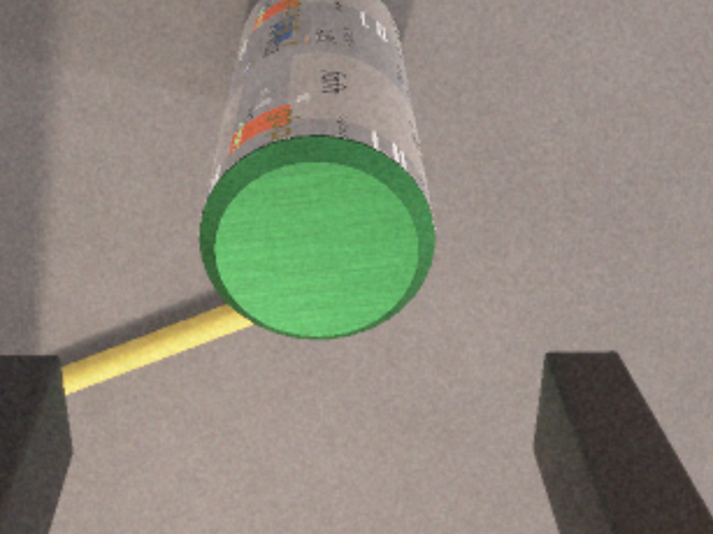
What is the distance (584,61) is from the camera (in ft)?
1.11

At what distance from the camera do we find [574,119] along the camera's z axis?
351mm

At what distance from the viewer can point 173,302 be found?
0.39 metres

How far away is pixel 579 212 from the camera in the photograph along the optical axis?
14.59 inches

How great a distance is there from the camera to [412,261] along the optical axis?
0.22 m

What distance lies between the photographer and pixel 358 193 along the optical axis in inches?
8.37

